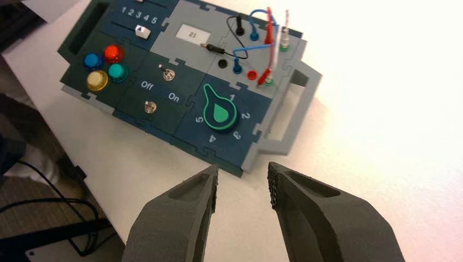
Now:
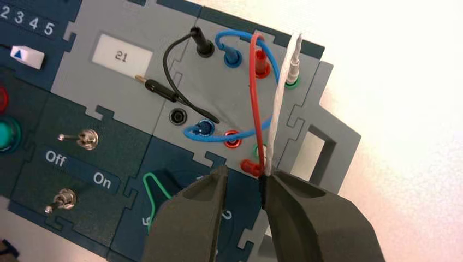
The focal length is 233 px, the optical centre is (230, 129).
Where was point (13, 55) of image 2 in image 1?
[137, 29]
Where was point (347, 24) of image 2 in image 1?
[321, 37]
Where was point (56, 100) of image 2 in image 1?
[152, 55]
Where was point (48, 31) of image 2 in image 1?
[153, 21]
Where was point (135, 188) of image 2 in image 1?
[193, 101]
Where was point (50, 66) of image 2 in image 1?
[151, 38]
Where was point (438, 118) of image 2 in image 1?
[379, 91]
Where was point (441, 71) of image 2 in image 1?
[378, 64]
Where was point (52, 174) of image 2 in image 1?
[143, 94]
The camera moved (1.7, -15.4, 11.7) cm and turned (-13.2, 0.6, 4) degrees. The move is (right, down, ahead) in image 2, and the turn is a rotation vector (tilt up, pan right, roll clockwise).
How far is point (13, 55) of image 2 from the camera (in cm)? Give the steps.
Same point in image 1: (137, 29)
Lens distortion: small
Corrected for the turn = (137, 29) rotated by (13.2, -0.6, -4) degrees = (111, -35)
Shift in x = 111 - 13 = 98 px
Pixels from centre = 111 - 230 = -119 px
Depth = (focal length · move right - pixels from centre · move ahead) / shift = (233 · 1.7 - (-119) · 11.7) / 98 = (396.1 - (-1392.3)) / 98 = 1788.4 / 98 = 18.2 cm
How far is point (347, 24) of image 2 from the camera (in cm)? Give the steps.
Same point in image 1: (321, 37)
Lens distortion: small
Corrected for the turn = (321, 37) rotated by (13.2, -0.6, -4) degrees = (321, -39)
Shift in y = -39 - 24 = -63 px
Pixels from centre = -39 - 129 = -168 px
Depth = (focal length · move down - pixels from centre · move ahead) / shift = (233 · (-15.4) - (-168) · 11.7) / (-63) = (-3588.2 - (-1965.6)) / (-63) = -1622.6 / (-63) = 25.8 cm
